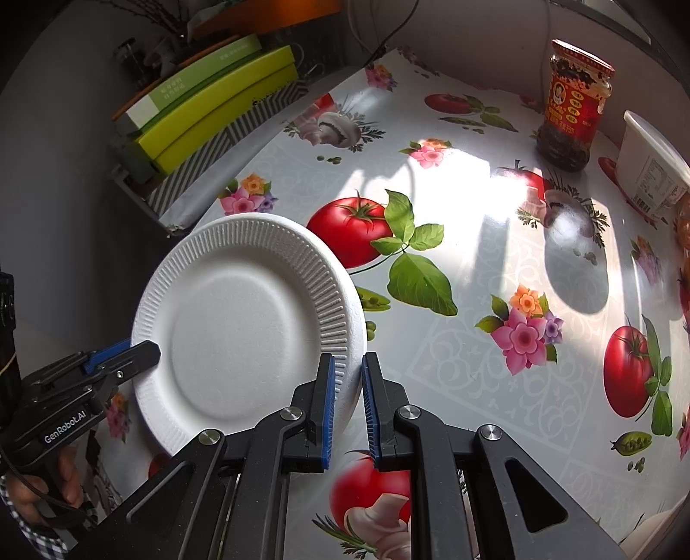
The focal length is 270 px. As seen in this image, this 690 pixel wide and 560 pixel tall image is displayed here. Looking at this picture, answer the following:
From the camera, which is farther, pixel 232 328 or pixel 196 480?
pixel 232 328

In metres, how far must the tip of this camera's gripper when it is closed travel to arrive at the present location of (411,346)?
0.04

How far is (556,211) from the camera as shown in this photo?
6.43 inches

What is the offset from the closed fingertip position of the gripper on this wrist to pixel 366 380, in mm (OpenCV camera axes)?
(7, -3, -30)

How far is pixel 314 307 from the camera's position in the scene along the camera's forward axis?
0.14 meters

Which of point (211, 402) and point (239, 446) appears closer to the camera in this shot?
point (239, 446)

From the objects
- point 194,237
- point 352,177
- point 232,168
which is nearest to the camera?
point 194,237

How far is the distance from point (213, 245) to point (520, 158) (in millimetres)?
287

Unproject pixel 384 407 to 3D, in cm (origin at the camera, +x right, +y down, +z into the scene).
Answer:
(1.3, 3.8, 8.2)

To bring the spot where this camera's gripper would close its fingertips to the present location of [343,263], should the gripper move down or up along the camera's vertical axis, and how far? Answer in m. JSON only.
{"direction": "up", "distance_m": 0.057}

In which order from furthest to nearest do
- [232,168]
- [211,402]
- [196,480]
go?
[232,168] → [211,402] → [196,480]

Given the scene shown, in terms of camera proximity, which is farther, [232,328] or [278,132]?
[278,132]

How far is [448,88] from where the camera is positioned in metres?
0.29

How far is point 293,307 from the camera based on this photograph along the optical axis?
14.8 cm

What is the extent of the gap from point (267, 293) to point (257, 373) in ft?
0.16

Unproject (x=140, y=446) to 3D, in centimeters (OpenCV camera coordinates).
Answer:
(-18.0, 13.5, 15.3)

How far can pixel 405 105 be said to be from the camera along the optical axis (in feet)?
0.88

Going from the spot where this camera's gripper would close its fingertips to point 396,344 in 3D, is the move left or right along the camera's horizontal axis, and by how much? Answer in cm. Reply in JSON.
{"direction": "right", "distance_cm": 3.0}

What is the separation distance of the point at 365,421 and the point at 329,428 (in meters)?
0.07

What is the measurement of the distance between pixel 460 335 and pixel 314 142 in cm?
23.1

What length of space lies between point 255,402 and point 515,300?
0.17 metres

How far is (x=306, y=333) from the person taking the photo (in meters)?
0.14

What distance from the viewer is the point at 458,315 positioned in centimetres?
15.0

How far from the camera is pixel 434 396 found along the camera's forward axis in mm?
133

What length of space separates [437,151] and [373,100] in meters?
0.13

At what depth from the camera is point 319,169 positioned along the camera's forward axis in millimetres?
236

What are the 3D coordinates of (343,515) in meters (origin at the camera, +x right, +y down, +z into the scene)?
(0.000, 0.127, 0.112)
